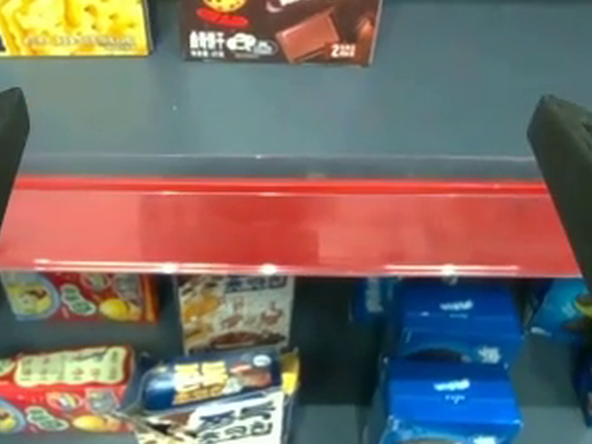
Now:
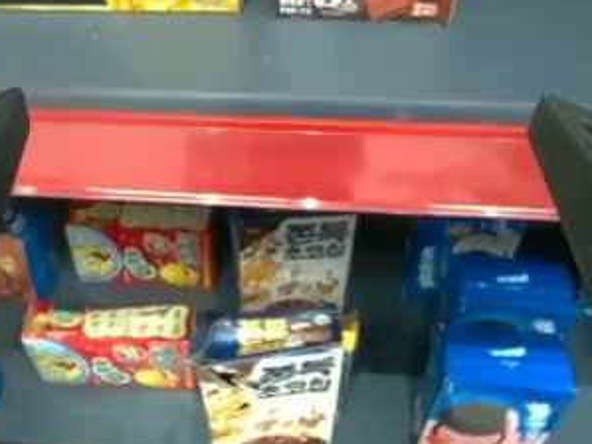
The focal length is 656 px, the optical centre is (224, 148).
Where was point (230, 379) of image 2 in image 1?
[166, 430]
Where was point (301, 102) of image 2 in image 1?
[210, 158]
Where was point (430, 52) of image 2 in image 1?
[352, 97]
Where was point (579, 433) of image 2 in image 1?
out of view
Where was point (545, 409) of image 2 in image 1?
[491, 441]
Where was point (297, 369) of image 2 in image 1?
[236, 415]
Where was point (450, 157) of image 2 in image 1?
[369, 214]
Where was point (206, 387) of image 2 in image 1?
[143, 438]
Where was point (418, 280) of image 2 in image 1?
[365, 304]
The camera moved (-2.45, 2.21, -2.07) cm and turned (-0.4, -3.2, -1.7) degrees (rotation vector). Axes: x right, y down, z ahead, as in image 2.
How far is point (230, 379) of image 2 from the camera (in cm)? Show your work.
In image 1: (166, 430)
Lens distortion: small
Corrected for the turn = (166, 430) rotated by (0.4, 3.2, 1.7) degrees = (195, 422)
Disparity in y = 422 − 379 = 43 px
Pixels from centre = 422 − 148 = 274 px
Depth = (focal length × move down − pixels from centre × move ahead) ÷ disparity = (656 × 2.21 − 274 × (-2.07)) ÷ 43 = (1449.76 − (-567.18)) ÷ 43 = 2016.94 ÷ 43 = 46.9 cm
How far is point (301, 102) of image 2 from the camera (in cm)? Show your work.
In image 1: (210, 158)
Lens distortion: small
Corrected for the turn = (210, 158) rotated by (0.4, 3.2, 1.7) degrees = (246, 154)
Disparity in x = 246 − 301 = -55 px
Pixels from centre = 246 − 224 = 22 px
Depth = (focal length × move right − pixels from centre × move ahead) ÷ disparity = (656 × (-2.45) − 22 × (-2.07)) ÷ (-55) = (-1607.2 − (-45.54)) ÷ (-55) = -1561.66 ÷ (-55) = 28.4 cm
